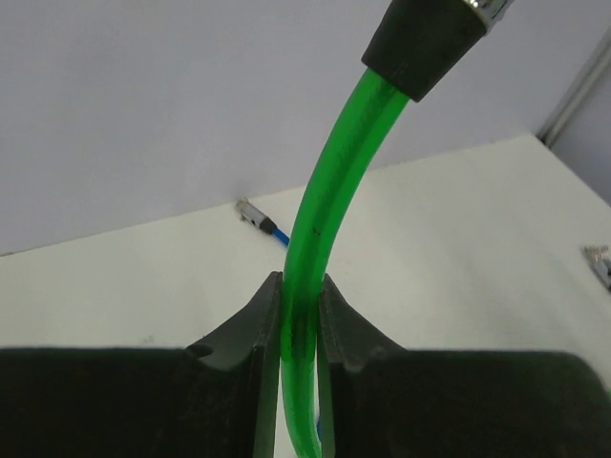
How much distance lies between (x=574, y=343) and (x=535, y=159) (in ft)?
1.28

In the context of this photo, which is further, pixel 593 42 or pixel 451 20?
pixel 593 42

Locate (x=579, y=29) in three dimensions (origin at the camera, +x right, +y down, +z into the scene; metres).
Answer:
(0.447, -0.338, 0.604)

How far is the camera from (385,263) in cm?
58.4

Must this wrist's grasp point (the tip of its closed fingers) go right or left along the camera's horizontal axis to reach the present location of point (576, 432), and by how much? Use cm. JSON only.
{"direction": "right", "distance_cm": 2.6}

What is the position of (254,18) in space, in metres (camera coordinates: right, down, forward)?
(-0.061, -0.244, 0.416)

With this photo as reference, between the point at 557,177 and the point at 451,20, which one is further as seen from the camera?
the point at 557,177

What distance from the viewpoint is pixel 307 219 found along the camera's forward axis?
101mm

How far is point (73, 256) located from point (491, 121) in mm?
776

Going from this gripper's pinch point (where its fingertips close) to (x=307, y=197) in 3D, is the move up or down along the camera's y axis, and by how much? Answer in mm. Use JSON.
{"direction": "up", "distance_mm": 28}

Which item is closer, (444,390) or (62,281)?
(444,390)

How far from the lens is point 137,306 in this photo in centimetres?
52.4

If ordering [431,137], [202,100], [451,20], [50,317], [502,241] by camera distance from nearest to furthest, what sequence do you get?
[451,20], [202,100], [50,317], [502,241], [431,137]

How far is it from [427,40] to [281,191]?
1.952 feet

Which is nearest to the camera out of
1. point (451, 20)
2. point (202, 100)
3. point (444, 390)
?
point (444, 390)

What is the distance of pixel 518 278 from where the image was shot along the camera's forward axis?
579mm

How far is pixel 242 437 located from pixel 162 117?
0.48 meters

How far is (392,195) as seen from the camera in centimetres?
67.0

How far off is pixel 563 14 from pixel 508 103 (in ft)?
0.51

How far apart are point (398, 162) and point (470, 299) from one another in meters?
0.29

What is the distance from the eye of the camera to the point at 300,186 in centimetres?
67.0

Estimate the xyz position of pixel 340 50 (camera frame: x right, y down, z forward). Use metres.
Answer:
(0.042, -0.242, 0.483)

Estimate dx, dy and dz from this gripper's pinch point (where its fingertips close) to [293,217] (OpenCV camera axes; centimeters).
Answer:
(-2.1, -4.8, 48.2)

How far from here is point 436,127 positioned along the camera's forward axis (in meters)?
0.67

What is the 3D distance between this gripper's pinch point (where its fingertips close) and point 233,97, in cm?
40.1

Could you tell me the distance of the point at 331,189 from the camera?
95 millimetres

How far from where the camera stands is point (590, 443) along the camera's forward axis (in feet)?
0.10
